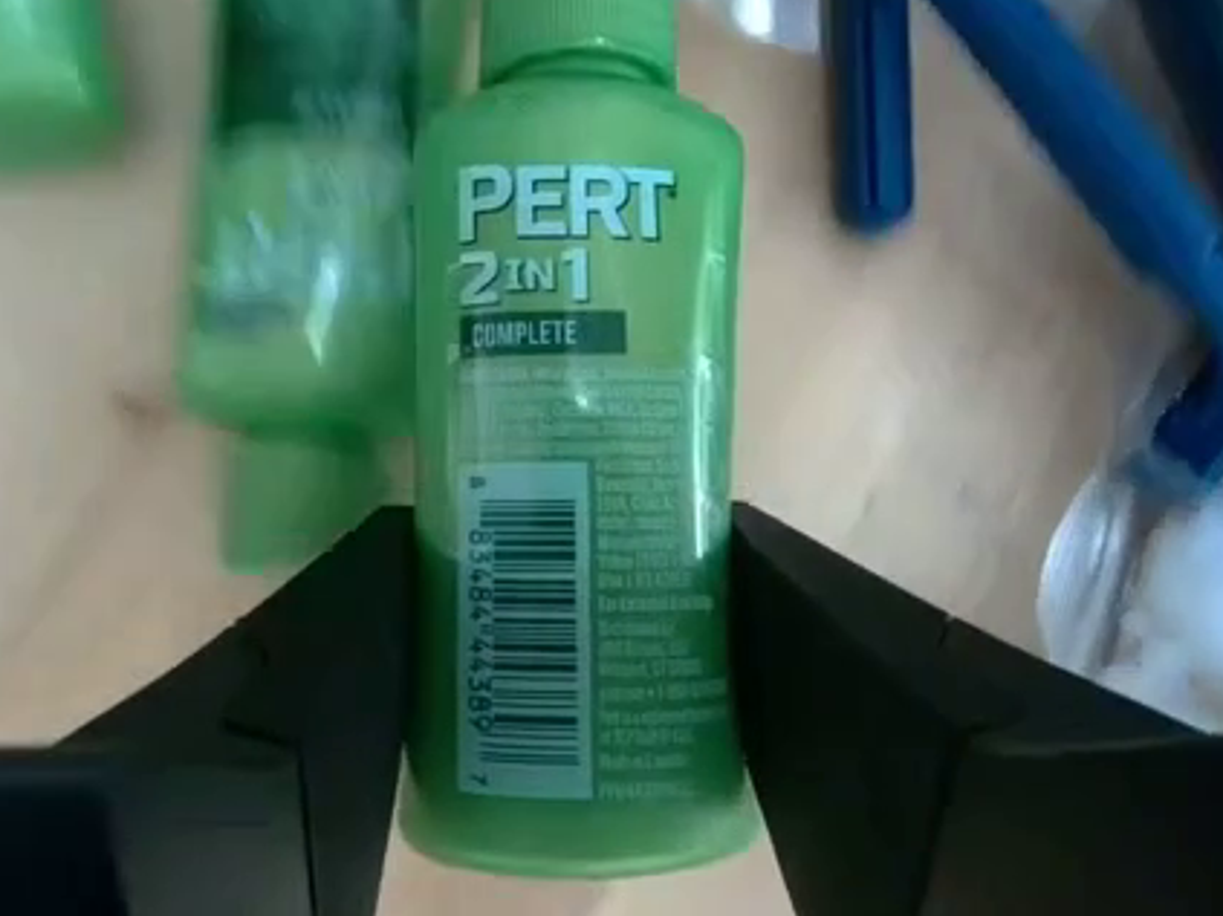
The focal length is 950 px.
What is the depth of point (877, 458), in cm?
14.5
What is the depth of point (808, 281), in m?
0.148
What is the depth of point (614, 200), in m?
0.091
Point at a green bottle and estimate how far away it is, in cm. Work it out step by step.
Location: (582, 171)
Endpoints: (417, 401), (732, 401)
Size in the image = 732 - 417 = 315 px
Actual size ≈ 3.1 cm
Depth = focal length · actual size / size in the image = 950 · 3.1 / 315 = 9.3 cm
